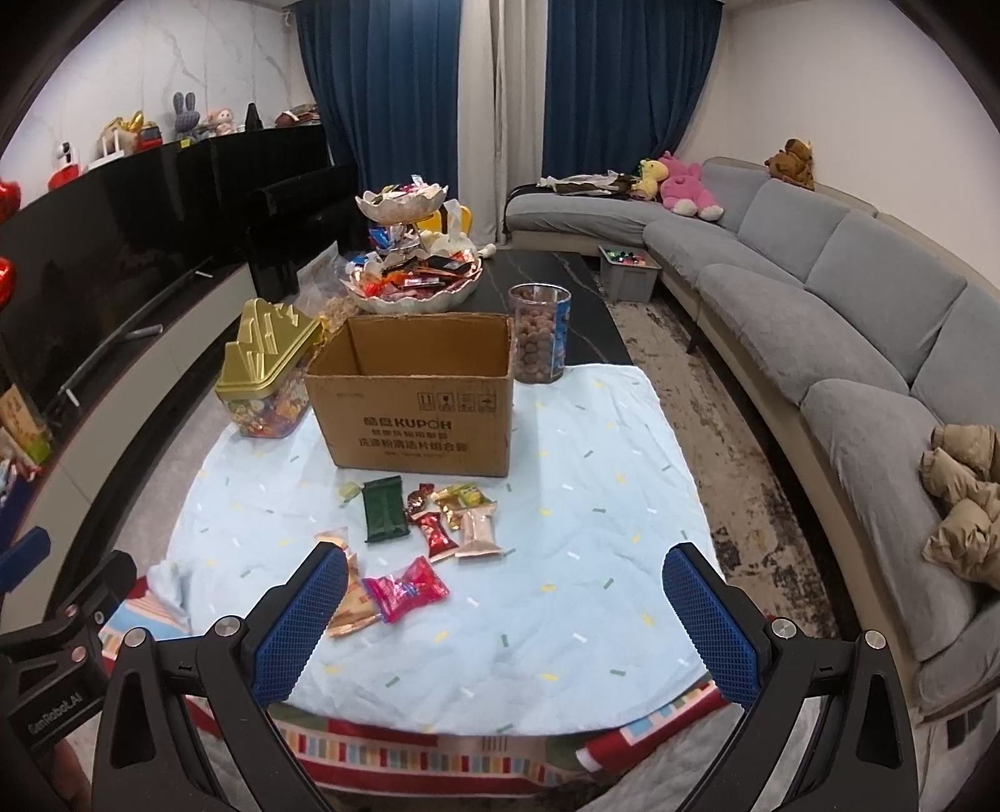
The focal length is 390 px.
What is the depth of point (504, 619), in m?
0.340
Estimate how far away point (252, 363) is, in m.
0.457
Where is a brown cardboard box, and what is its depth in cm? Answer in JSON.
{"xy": [404, 393], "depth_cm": 38.5}
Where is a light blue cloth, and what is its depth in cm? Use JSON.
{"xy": [599, 495], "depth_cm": 45.0}
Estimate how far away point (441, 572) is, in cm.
37.8
